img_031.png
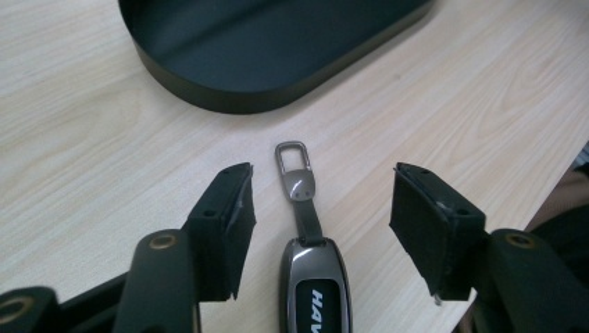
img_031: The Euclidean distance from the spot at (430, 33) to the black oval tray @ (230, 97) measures 19.8 cm.
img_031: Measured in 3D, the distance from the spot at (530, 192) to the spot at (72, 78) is 34.1 cm.
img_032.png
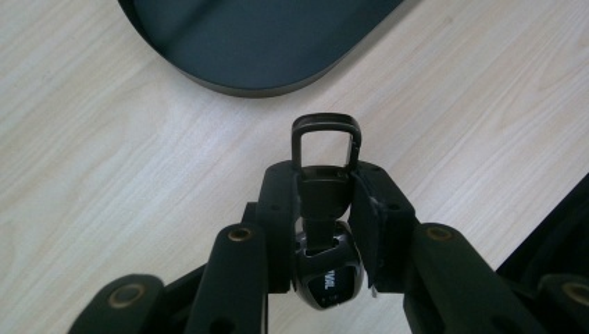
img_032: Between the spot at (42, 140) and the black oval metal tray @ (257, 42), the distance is 14.6 cm.
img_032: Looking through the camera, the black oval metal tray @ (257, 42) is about 19.1 cm away.
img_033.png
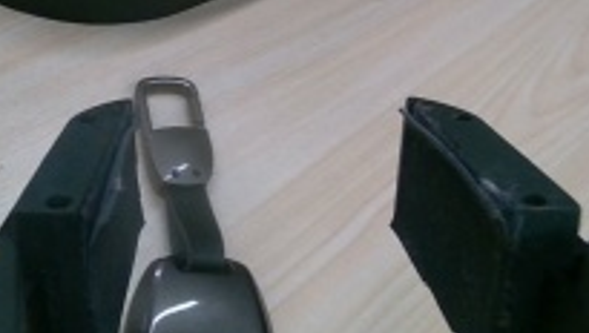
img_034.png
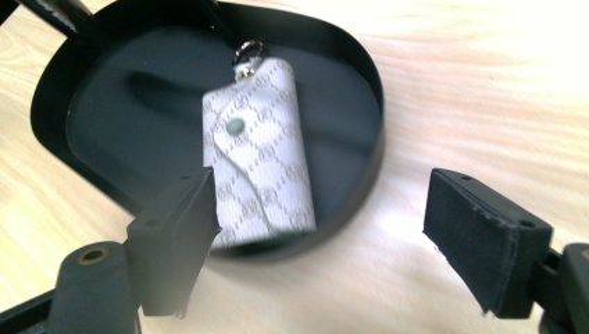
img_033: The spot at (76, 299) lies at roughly 7.3 cm from the camera.
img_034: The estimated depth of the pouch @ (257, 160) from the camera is 15.7 cm.
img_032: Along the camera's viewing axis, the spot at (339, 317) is 20.2 cm out.
